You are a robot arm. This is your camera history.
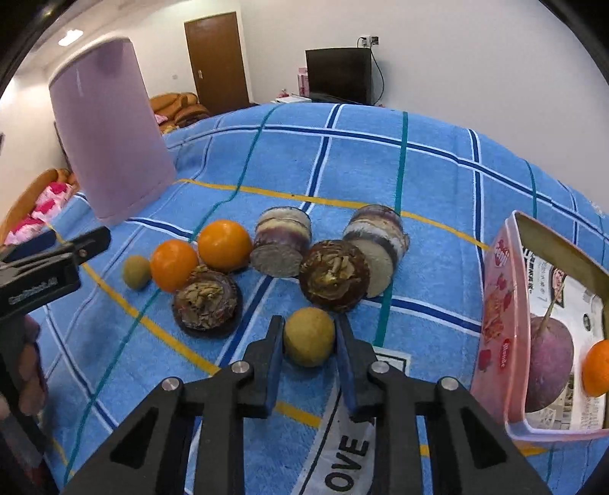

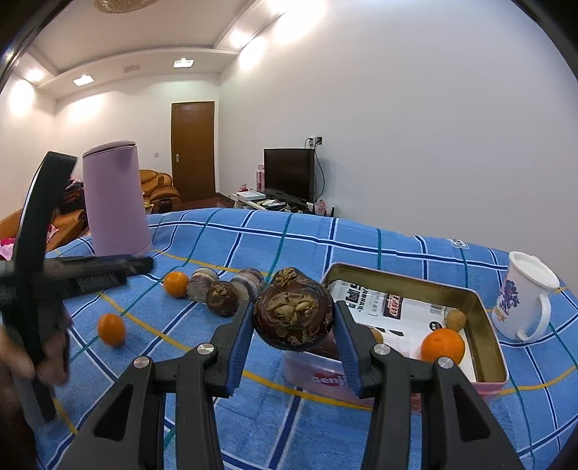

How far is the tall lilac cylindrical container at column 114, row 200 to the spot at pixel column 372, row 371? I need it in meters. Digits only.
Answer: 0.435
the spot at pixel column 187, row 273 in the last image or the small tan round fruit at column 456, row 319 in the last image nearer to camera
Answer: small tan round fruit at column 456, row 319 in the last image
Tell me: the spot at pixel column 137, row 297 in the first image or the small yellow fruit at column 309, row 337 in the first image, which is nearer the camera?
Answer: small yellow fruit at column 309, row 337 in the first image
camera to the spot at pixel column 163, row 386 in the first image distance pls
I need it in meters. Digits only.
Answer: 0.062
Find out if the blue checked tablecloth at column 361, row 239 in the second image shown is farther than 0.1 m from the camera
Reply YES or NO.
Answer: YES
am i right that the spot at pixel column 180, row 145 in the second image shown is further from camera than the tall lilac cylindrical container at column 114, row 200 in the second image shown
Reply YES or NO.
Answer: YES
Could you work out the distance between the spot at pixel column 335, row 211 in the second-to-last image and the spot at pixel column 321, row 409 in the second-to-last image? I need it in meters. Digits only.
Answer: 0.149
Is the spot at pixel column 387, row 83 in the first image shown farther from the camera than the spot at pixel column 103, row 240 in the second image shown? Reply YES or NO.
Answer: YES
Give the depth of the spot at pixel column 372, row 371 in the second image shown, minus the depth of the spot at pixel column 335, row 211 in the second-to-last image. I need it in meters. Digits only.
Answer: -0.125
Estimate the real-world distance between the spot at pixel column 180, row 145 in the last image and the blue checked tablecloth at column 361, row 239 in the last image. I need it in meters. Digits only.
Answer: 4.449
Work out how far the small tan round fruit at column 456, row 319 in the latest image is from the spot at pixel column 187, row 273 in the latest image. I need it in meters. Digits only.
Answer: 0.383
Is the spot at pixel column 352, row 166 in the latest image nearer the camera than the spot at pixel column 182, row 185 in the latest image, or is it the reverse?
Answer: spot at pixel column 352, row 166 in the latest image
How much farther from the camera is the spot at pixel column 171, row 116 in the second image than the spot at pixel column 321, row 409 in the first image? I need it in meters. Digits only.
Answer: 3.137
